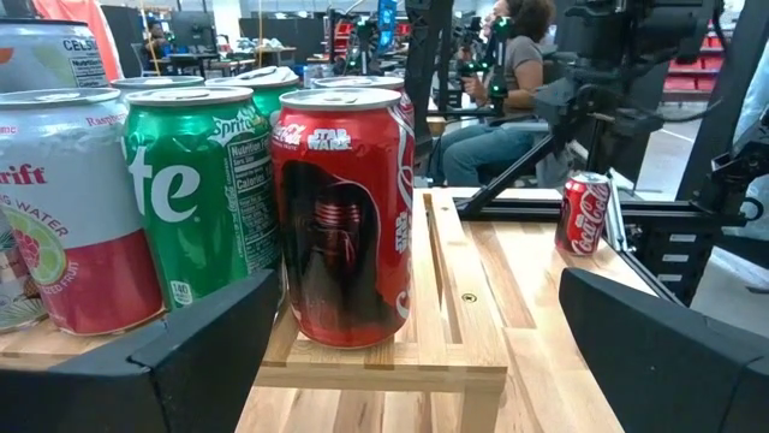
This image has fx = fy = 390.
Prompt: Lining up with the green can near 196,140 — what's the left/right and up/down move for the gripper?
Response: 88 mm to the left / 32 mm up

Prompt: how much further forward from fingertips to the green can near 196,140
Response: 62 mm

